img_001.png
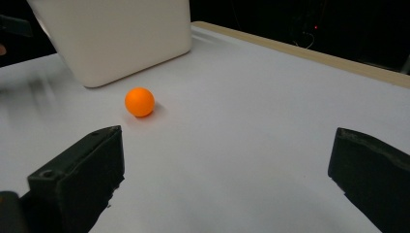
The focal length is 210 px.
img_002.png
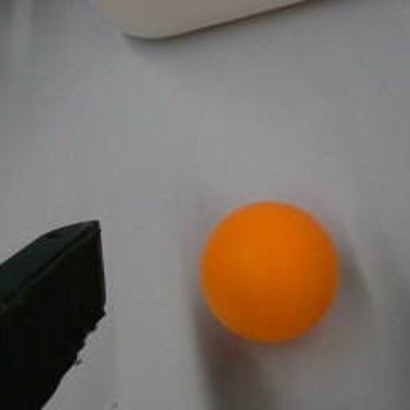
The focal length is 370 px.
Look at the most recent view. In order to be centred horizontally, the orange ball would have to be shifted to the left.
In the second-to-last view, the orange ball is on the left.
